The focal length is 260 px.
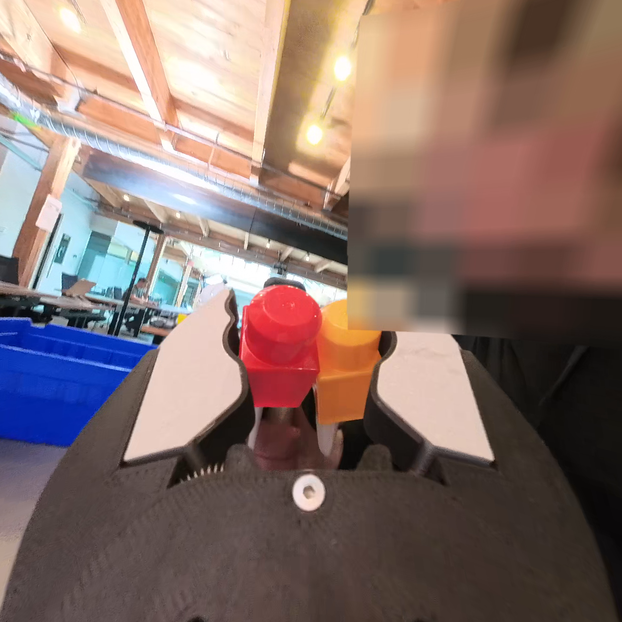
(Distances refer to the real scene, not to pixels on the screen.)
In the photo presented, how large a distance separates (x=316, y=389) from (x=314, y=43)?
10.819 feet

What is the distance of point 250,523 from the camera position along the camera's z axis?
4.5 cm

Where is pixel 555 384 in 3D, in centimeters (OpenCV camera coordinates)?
(21.6, 6.5, 23.1)

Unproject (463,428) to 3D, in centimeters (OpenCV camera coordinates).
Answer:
(3.7, 2.9, 6.4)

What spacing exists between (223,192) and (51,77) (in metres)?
1.937

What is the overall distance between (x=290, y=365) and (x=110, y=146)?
465.1 centimetres

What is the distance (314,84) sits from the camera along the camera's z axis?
270.7 cm

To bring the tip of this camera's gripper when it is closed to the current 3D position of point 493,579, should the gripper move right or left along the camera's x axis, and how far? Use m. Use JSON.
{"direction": "right", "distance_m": 0.028}

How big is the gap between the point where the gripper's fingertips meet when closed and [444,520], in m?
0.110

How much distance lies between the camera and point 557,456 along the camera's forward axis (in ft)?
0.708

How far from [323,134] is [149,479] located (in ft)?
13.254

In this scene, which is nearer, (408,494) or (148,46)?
(408,494)

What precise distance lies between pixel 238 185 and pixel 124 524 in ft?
13.988

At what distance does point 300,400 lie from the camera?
0.401 ft

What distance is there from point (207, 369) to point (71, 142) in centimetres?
517.6

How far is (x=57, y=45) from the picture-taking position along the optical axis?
2.939 meters

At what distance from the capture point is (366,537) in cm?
4.4

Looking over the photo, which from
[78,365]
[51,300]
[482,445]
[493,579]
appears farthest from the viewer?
[51,300]

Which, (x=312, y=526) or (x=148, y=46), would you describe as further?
(x=148, y=46)

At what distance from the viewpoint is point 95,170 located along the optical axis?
3819 mm

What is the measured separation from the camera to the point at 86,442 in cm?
6.1

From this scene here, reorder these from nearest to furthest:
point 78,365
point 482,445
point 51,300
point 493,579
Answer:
1. point 493,579
2. point 482,445
3. point 78,365
4. point 51,300

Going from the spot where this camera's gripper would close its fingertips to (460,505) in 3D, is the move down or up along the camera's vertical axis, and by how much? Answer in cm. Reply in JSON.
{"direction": "down", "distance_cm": 4.6}

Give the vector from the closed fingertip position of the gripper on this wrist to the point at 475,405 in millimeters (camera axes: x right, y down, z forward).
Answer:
(44, 35, -73)

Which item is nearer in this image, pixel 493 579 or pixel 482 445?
pixel 493 579

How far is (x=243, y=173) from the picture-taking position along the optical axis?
13.434 ft

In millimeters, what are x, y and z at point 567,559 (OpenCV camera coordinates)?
(44, 42, 44)
